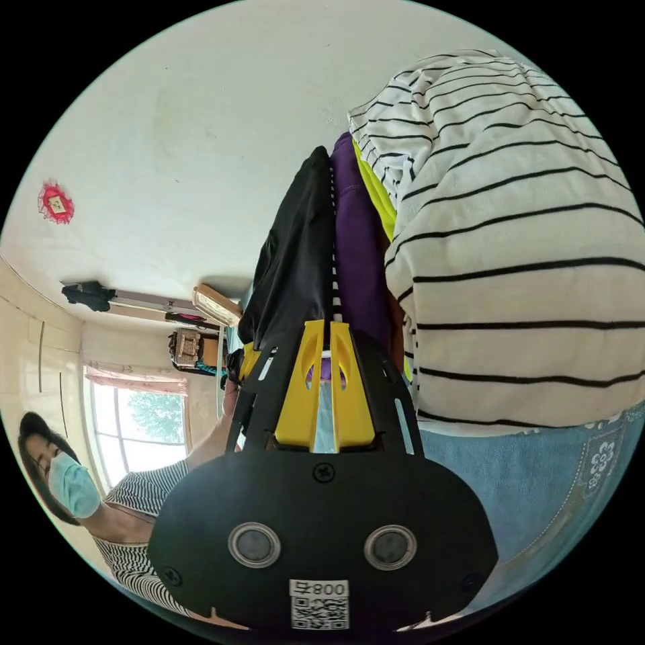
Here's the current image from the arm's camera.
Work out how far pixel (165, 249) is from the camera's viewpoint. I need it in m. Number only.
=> 0.73
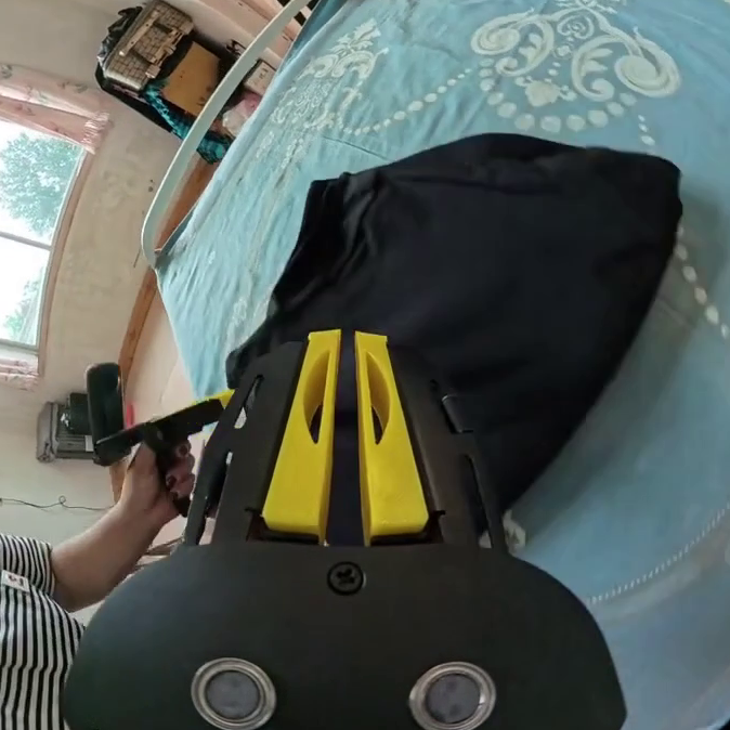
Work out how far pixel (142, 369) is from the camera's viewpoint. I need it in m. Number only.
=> 2.95
